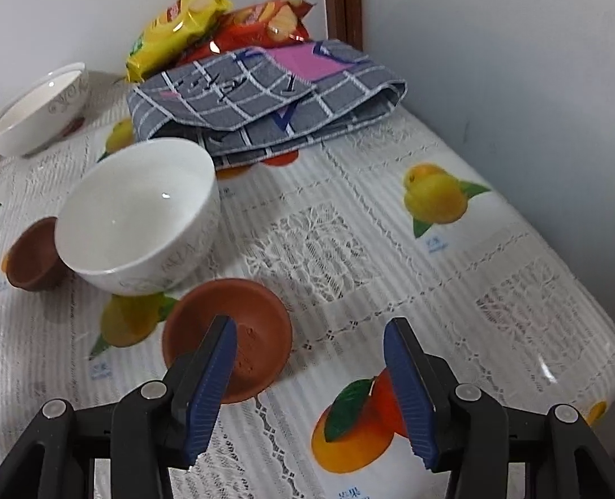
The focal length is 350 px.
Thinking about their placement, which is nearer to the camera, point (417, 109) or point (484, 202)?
point (484, 202)

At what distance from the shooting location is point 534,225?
37.2 centimetres

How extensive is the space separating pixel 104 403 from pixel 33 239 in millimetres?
167

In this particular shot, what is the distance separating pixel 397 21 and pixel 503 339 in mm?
491

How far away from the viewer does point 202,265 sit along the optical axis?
0.791 ft

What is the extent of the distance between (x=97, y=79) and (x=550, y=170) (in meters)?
0.69

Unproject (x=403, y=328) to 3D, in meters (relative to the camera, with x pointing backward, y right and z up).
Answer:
(-0.105, 0.030, -0.025)

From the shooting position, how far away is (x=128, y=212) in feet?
0.81

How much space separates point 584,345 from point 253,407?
0.22 metres

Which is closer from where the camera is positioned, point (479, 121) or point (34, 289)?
point (34, 289)

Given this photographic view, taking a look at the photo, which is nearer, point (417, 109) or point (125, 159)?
point (125, 159)

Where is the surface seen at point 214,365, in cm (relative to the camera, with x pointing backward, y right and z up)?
(-9.0, -2.6, -3.2)

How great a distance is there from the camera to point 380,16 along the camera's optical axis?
48.2 centimetres

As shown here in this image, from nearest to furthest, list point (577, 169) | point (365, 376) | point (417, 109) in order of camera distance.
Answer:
point (365, 376) < point (577, 169) < point (417, 109)

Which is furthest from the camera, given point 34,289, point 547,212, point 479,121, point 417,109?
point 417,109

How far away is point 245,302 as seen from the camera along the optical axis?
0.20m

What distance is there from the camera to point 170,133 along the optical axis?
27.4 cm

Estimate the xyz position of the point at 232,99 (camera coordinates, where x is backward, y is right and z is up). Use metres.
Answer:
(-0.326, -0.076, 0.152)

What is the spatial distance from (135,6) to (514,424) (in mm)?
655

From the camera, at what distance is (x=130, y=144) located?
1.138 feet

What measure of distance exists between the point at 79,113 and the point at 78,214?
300mm

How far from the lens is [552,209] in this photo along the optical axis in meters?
0.34

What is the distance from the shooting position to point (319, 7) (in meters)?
0.54
